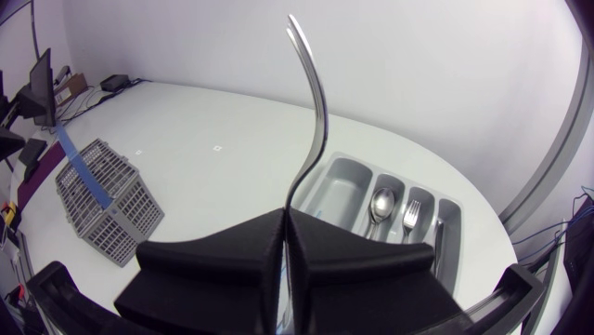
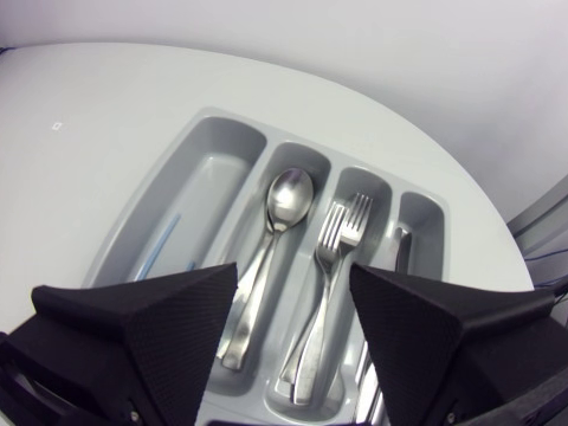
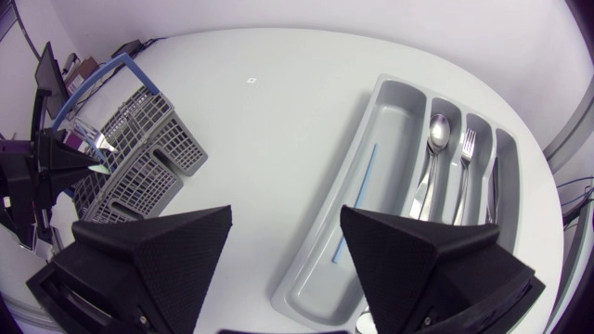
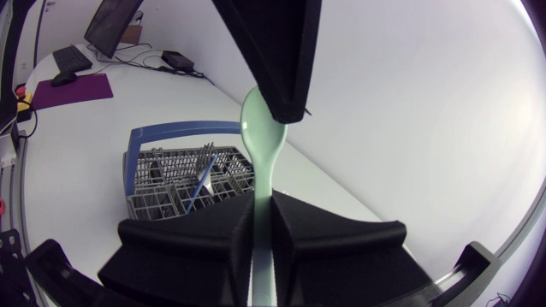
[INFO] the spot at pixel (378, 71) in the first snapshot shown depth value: 0.484 meters.
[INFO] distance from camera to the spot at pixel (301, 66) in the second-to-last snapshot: 0.429 meters.
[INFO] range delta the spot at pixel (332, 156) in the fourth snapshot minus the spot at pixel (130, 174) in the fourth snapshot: 0.556 meters.
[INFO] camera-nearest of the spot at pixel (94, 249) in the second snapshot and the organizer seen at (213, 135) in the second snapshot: The spot at pixel (94, 249) in the second snapshot.
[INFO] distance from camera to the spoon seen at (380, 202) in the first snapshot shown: 0.343 meters.
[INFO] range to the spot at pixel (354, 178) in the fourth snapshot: 0.699 meters.
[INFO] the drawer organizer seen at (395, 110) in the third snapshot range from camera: 0.324 meters.
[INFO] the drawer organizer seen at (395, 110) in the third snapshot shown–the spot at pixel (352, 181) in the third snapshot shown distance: 0.158 meters.
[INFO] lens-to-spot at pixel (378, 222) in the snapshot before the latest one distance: 0.069 meters.
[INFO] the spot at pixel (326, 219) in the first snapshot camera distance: 0.347 meters.
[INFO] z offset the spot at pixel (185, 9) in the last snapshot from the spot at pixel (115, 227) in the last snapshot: 0.760 meters.
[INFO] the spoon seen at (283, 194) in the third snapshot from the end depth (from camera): 0.262 meters.
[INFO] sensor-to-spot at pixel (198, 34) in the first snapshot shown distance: 0.611 meters.
